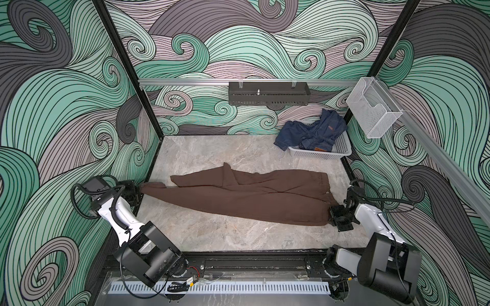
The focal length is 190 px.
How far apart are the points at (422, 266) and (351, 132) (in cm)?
70.5
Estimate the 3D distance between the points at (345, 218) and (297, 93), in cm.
63.0
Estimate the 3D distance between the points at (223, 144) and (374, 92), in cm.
85.7
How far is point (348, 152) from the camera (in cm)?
101.9
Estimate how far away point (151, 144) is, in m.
1.16
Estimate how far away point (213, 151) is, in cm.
116.8
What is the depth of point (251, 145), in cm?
120.0
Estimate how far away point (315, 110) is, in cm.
114.3
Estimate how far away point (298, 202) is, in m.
0.92
